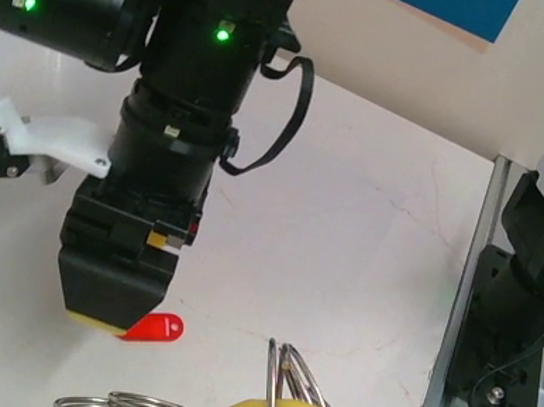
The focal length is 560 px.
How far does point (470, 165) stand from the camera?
69.5cm

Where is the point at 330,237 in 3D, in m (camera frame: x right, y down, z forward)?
(0.055, 0.032, 0.520)

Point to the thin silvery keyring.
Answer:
[276,372]

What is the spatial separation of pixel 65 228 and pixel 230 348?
6.57 inches

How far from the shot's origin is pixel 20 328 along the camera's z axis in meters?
0.36

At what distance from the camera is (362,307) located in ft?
1.52

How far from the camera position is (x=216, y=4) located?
0.761 feet

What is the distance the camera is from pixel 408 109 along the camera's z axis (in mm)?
760

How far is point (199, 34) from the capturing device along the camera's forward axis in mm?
253

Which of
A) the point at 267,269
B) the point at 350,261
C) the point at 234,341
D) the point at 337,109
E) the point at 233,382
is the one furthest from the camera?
the point at 337,109

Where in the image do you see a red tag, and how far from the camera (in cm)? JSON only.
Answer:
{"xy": [155, 328], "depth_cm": 38.3}

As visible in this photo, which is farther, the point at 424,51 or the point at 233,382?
the point at 424,51

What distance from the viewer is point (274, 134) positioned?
0.62 meters

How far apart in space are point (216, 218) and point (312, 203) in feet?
0.35

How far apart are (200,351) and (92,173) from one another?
0.533ft

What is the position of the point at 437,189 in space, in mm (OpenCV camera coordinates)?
(188, -16, 632)

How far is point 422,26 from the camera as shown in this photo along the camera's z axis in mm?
701

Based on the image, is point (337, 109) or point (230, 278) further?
point (337, 109)

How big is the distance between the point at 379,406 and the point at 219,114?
0.810 feet
